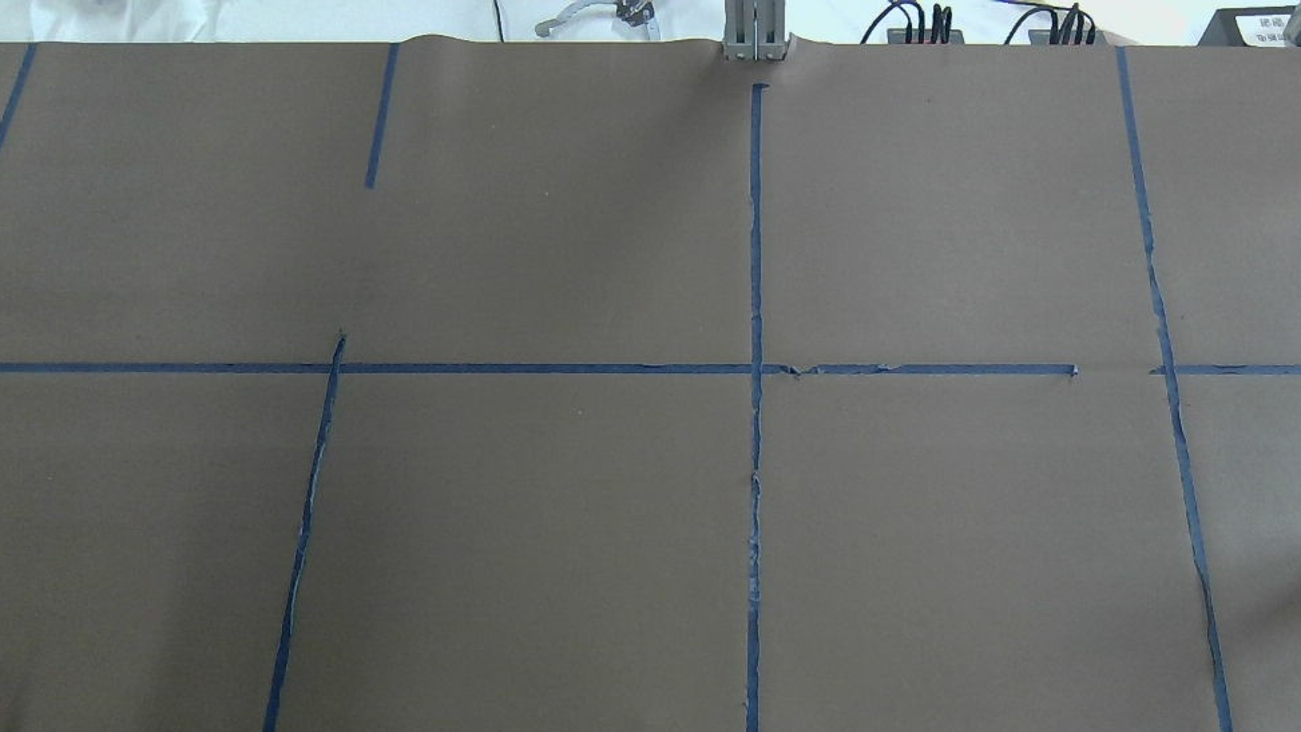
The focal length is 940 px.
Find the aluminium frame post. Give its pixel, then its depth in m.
(754, 28), 0.986 m
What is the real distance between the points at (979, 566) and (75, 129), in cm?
104.1
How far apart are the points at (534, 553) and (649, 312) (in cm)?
26.3
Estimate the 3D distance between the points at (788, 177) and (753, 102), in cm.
10.6
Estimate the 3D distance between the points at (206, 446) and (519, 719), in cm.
39.6
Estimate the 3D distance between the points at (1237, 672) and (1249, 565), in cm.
9.7
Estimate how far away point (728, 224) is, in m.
0.956
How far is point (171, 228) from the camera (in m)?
0.949
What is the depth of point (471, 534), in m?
0.839
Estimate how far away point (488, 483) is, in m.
0.854
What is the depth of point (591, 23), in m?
1.198
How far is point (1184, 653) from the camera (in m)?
0.803
